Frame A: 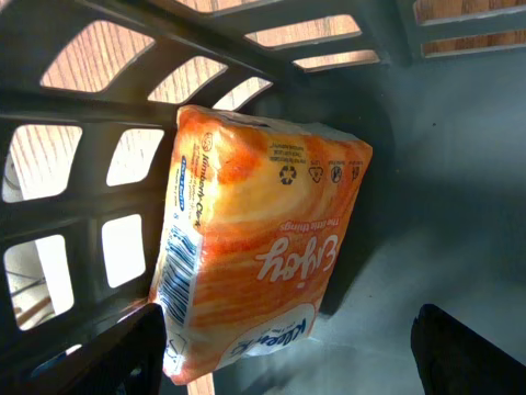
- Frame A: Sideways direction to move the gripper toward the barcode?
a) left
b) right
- a)
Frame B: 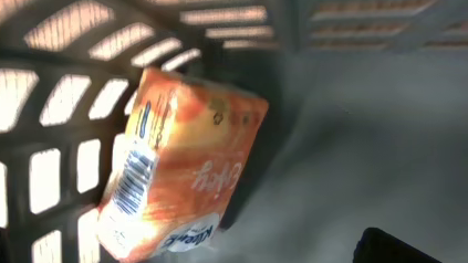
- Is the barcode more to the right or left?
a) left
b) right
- a)
